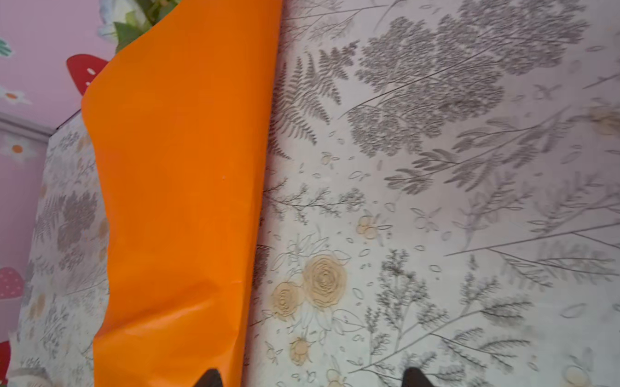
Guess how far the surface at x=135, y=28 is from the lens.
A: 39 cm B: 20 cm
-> A
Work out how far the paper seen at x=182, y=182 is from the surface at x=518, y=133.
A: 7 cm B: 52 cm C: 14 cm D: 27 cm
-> D
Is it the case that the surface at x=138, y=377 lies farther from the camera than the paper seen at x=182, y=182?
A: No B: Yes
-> A
